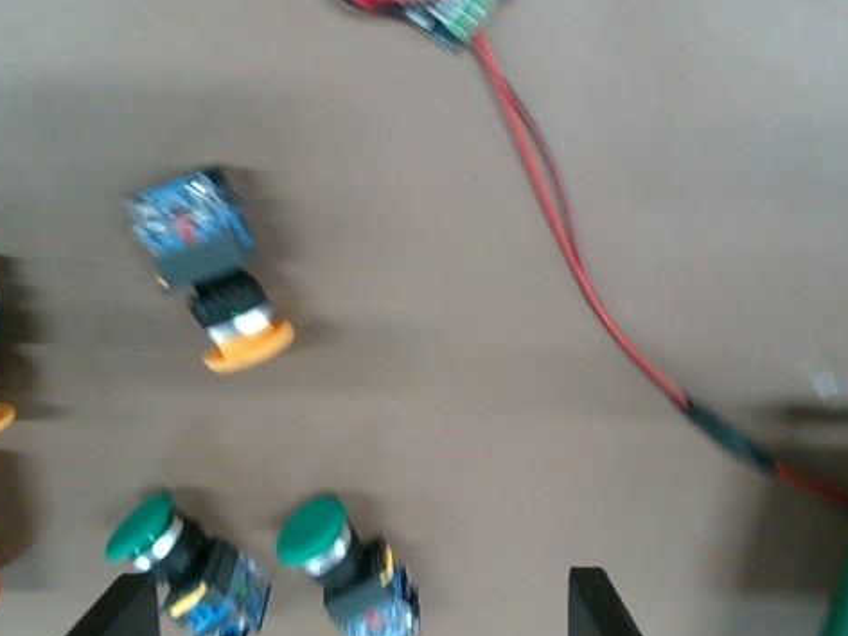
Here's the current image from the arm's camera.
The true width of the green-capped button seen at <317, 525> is 4 centimeters.
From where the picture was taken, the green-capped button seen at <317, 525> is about 33 centimeters away.
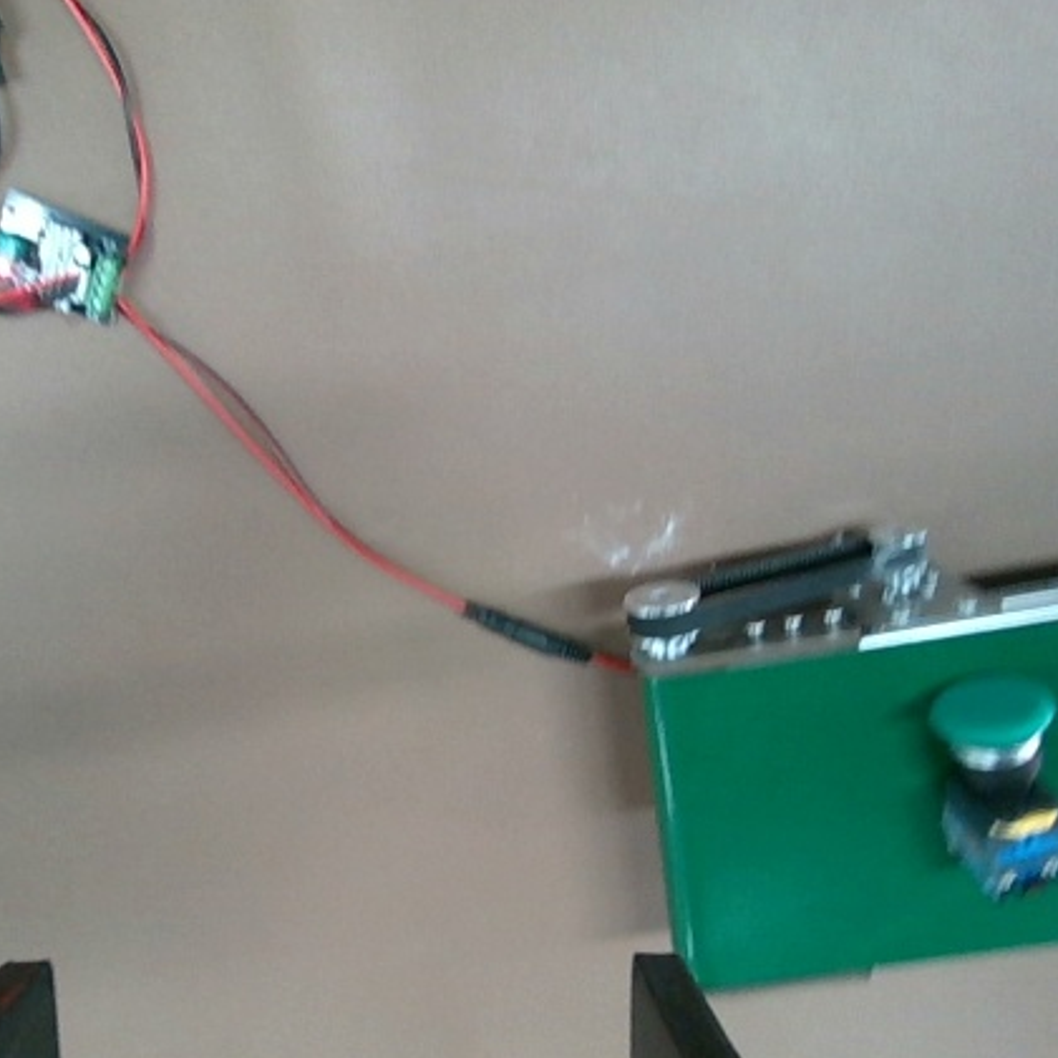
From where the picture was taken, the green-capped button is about 36 centimeters away.
